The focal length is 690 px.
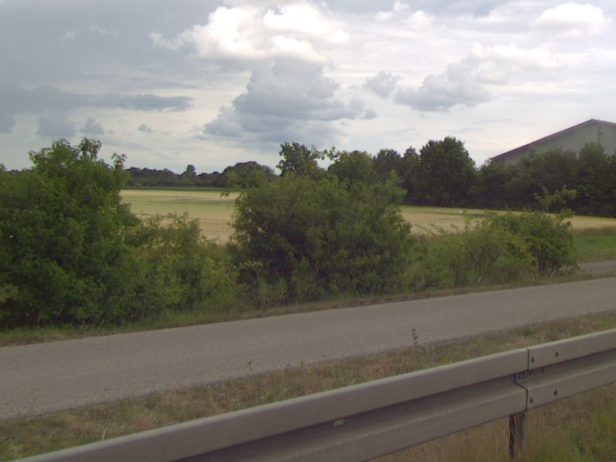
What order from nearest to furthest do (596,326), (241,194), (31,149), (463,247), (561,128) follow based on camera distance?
(596,326) < (31,149) < (241,194) < (463,247) < (561,128)

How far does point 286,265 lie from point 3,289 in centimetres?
498

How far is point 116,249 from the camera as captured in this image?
9195mm

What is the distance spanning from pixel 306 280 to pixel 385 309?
5.34ft

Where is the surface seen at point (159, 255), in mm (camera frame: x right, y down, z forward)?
(-2234, 354, 10543)

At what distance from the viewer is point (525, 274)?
50.4 feet

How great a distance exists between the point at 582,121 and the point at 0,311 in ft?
250

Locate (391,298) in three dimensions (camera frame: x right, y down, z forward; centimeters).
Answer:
(135, 104, 1109)

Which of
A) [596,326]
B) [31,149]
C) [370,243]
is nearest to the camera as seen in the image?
[596,326]

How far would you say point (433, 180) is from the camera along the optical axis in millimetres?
75358

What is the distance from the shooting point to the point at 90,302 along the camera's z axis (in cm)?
881

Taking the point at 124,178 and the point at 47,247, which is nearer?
the point at 47,247

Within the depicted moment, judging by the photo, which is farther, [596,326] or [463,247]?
[463,247]

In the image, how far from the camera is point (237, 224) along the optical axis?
11.6 m

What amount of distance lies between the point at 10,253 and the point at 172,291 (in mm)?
2155

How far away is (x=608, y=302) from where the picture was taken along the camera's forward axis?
10.7 meters

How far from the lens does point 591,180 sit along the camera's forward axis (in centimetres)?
6071

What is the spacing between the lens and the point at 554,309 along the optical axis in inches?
395

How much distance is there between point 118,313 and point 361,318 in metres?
3.30

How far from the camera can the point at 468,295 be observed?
1144cm

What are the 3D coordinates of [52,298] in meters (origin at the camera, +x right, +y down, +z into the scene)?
(-3.12, 0.80, 8.63)

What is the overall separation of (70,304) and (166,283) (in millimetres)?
1567
